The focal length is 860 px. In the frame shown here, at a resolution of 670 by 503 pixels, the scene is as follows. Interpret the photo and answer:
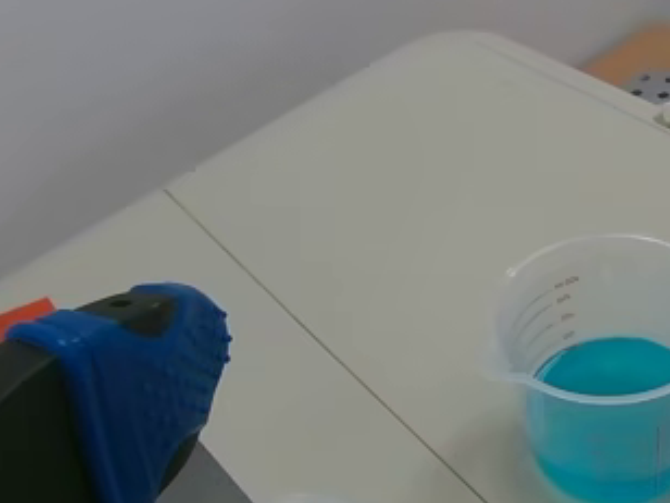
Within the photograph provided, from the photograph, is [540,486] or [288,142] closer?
[540,486]

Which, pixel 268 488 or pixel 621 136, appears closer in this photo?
pixel 268 488

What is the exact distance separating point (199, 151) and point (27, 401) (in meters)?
0.73

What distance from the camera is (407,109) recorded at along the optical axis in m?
0.63

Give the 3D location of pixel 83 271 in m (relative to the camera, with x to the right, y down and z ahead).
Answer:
(-0.160, 0.014, 0.590)

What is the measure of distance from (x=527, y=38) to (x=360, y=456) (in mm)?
664

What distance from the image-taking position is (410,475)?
39.5 cm

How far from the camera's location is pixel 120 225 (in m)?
0.62

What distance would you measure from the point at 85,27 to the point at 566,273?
1.571ft

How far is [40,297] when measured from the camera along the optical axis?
58.0cm

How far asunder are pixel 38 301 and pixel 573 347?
0.35 m

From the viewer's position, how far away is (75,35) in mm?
701

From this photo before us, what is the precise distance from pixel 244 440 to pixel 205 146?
0.41m

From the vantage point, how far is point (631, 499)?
1.116 ft

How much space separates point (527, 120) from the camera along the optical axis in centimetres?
57.9

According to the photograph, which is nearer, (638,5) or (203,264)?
(203,264)

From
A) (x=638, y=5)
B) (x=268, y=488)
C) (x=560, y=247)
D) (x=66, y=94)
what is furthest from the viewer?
(x=638, y=5)

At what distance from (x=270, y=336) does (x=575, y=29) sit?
653mm

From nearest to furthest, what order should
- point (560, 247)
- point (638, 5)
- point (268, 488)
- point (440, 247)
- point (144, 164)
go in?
1. point (560, 247)
2. point (268, 488)
3. point (440, 247)
4. point (144, 164)
5. point (638, 5)

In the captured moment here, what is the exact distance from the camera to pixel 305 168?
0.61 metres

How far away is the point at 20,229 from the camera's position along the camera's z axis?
2.448 ft

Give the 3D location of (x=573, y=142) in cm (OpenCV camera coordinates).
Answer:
(15.5, -7.2, 54.6)

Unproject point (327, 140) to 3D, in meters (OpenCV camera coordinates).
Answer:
(-0.004, -0.079, 0.626)
